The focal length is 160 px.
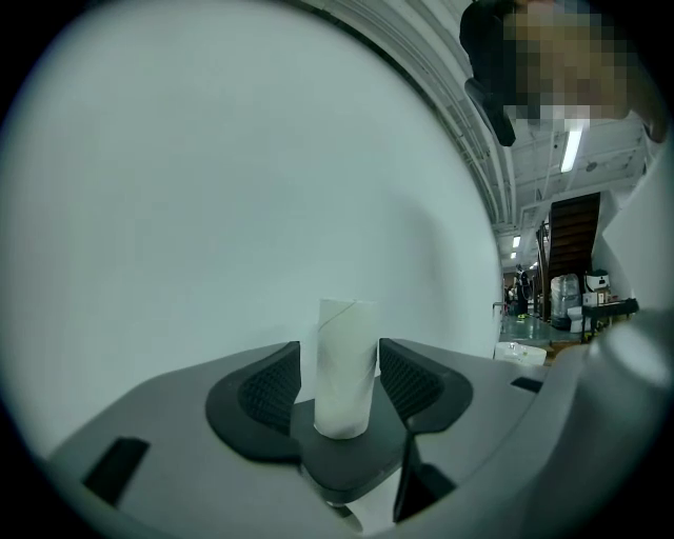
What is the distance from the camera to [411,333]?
0.759 ft

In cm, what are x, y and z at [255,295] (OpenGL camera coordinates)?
(-6.4, -2.1, -11.4)

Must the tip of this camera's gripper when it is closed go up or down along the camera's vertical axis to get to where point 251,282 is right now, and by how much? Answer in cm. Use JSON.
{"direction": "up", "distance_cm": 4.2}

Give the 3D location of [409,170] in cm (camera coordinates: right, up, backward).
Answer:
(14.7, 20.6, -28.6)

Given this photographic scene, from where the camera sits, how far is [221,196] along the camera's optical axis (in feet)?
0.336

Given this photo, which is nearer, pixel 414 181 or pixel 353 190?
pixel 353 190

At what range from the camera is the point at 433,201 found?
13.12 inches

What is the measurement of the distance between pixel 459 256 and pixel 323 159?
444 millimetres

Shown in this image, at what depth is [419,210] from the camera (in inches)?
11.19

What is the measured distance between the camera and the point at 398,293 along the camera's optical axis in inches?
8.59

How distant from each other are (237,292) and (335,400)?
10.1cm

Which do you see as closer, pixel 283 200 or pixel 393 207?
pixel 283 200

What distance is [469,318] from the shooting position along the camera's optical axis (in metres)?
0.417

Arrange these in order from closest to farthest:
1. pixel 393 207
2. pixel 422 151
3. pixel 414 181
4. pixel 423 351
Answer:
pixel 423 351 → pixel 393 207 → pixel 414 181 → pixel 422 151

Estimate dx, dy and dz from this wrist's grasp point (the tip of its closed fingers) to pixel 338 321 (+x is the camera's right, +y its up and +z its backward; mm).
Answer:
(-8, 27, 34)

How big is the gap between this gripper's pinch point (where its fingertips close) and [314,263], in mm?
74

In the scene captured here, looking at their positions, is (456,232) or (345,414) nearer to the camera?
(345,414)

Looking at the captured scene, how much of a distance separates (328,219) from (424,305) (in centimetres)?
22.9

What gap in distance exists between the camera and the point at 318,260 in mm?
149

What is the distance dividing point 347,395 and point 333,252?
0.402 feet

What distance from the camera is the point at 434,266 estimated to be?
0.294 m

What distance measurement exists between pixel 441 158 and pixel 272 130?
64.8 cm

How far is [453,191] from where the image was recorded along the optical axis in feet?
1.512

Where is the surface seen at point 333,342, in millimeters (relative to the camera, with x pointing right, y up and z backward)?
(-3, -39, -78)

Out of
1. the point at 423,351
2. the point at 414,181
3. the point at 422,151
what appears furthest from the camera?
the point at 422,151

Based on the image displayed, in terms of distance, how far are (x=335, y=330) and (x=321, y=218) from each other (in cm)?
11.4

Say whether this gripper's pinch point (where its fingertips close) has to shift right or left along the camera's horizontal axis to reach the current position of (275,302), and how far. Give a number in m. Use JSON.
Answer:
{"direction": "left", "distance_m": 0.059}
